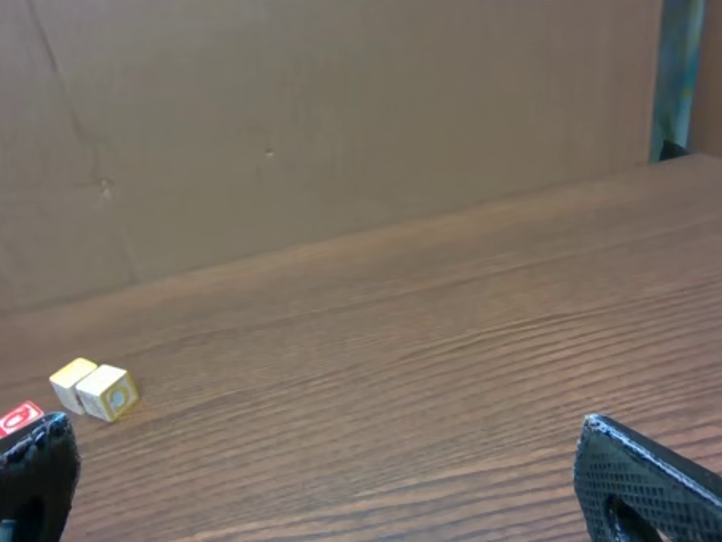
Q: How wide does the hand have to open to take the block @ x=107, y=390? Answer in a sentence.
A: The block @ x=107, y=390 has a width of 42 mm.
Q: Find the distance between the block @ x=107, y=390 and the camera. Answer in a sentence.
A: The distance from the camera to the block @ x=107, y=390 comes out to 396 mm.
